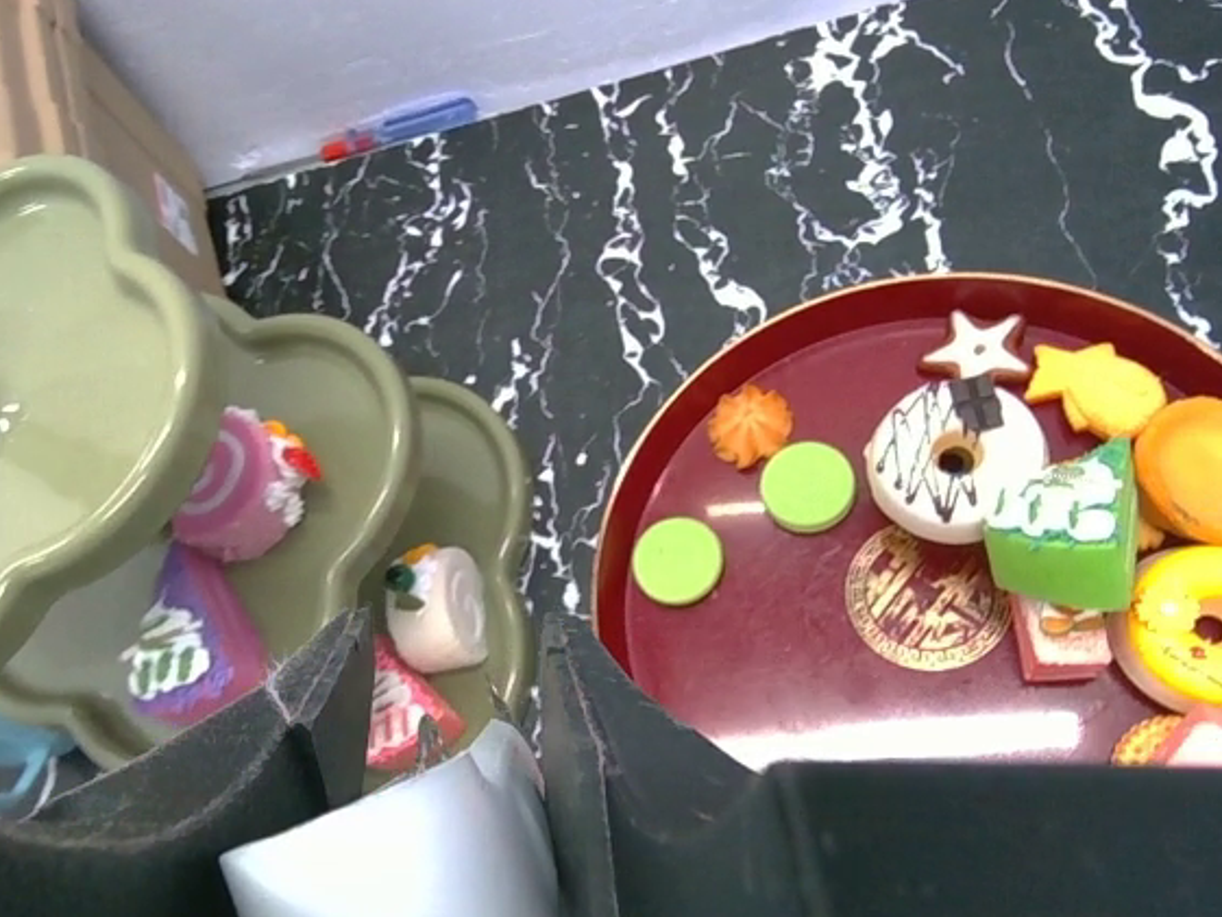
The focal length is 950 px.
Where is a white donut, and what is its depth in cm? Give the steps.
Pixel: (942, 467)
Opposite edges: (895, 408), (996, 494)
Size in pixels = √((996 − 895)² + (494 − 408)²) = 133 px
Real size ≈ 5.2 cm
Distance = focal length × real size / size in pixels = 950 × 5.2 / 133 = 37.1 cm
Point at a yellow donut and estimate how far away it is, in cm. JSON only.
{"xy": [1218, 632], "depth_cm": 37.4}
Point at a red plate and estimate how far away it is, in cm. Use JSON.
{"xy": [756, 663], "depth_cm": 44.2}
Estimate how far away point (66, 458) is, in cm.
30.7
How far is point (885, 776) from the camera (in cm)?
3.4
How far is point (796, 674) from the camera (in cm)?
43.4
